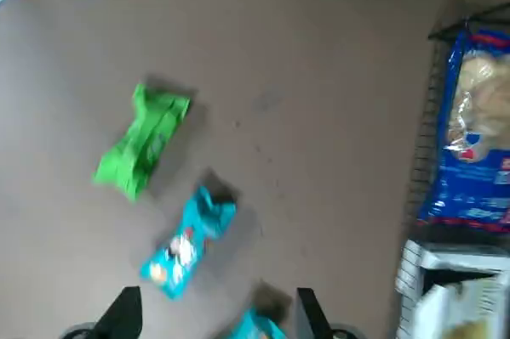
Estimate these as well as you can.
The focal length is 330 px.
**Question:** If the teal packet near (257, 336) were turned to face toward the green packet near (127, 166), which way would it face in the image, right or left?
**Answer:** Left.

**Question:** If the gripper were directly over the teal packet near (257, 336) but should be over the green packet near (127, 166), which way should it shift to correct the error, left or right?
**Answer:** Left.

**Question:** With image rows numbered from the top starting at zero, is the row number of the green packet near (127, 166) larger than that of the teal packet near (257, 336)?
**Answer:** No.

